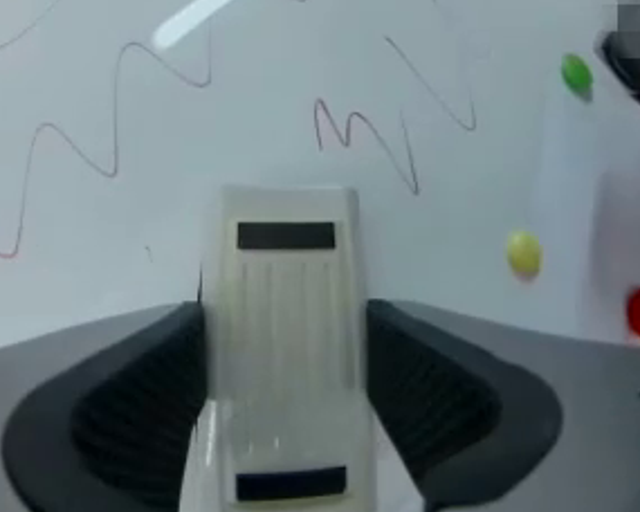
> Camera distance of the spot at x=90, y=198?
13.5 centimeters
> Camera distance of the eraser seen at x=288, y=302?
11.8 centimeters
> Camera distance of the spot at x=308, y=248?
11.8 centimeters
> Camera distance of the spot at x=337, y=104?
16.5 centimeters
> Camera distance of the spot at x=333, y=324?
12.1 centimeters
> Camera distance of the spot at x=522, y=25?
20.7 centimeters
